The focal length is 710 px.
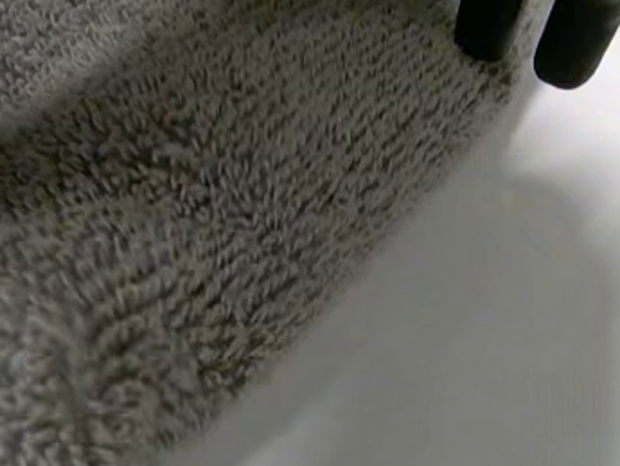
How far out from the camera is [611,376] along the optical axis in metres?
0.212

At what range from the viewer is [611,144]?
288 millimetres

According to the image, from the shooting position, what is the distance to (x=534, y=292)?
0.231 metres

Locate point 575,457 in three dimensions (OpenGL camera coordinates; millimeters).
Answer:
(72, -61, -193)

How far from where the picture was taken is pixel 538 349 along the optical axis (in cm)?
21.6

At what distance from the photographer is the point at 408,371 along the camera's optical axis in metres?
0.206

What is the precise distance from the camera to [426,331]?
21.6 centimetres

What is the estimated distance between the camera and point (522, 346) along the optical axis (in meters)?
0.216

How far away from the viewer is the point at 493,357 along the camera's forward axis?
0.696ft

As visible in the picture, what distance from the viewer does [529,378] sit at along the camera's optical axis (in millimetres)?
208

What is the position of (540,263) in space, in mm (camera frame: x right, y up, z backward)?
(77, -10, -240)

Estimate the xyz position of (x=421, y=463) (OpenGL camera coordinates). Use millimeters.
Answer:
(29, -61, -188)
